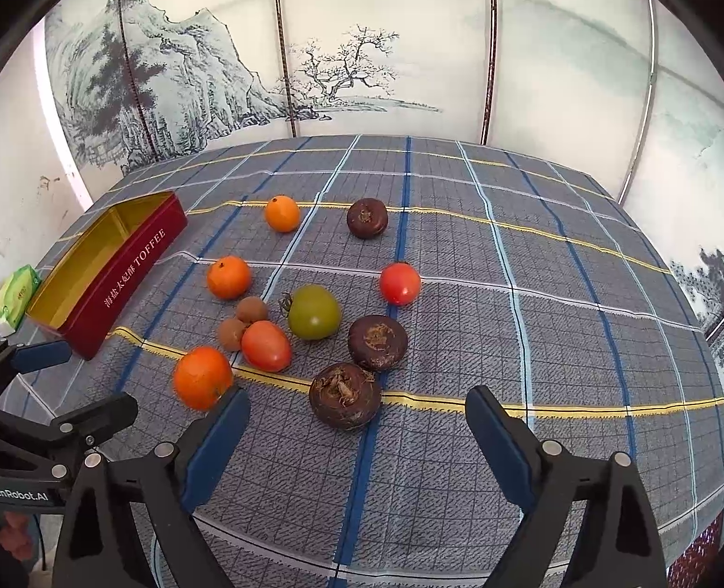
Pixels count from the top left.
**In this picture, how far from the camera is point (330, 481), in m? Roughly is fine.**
About 0.13 m.

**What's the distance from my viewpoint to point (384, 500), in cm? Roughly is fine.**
About 13 cm.

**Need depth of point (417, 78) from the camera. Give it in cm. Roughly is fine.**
About 52 cm.

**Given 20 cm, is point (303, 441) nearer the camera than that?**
Yes.

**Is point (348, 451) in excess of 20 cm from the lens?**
No.

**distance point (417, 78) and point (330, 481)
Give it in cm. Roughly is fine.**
About 74 cm.

